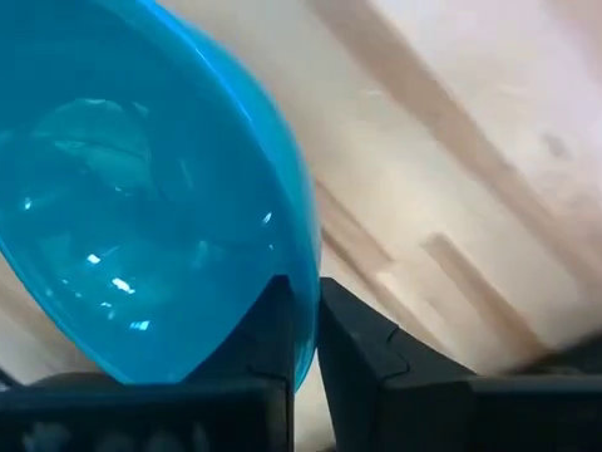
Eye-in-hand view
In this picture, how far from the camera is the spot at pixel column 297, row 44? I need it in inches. 7.4 inches.
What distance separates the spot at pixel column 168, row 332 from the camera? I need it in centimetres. 17.2 centimetres.
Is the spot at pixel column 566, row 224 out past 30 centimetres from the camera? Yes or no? No.
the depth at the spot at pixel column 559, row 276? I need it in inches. 8.5 inches.
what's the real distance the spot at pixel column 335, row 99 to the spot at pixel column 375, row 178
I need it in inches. 1.7 inches.
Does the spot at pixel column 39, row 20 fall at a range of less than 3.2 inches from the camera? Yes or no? No.
